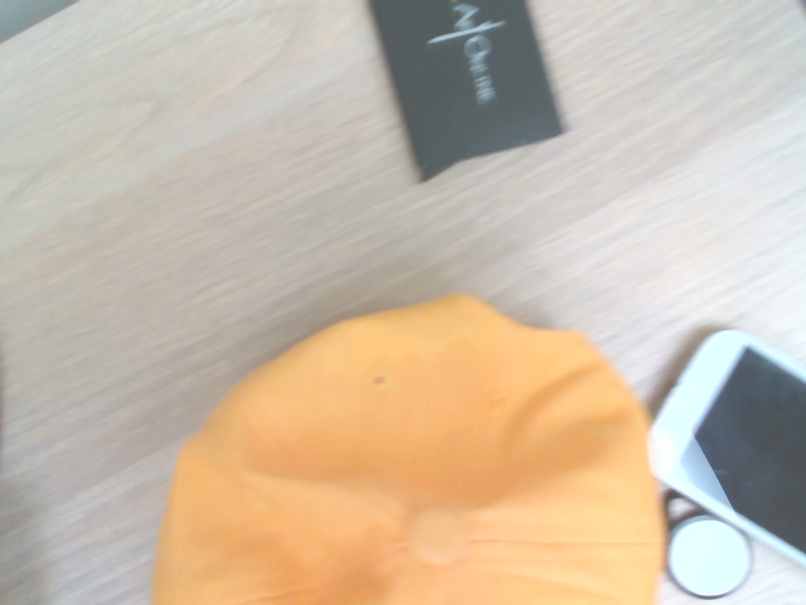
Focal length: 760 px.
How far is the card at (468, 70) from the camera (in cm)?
29.4
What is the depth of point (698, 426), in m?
0.297
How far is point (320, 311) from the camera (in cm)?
30.4
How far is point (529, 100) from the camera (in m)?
0.298
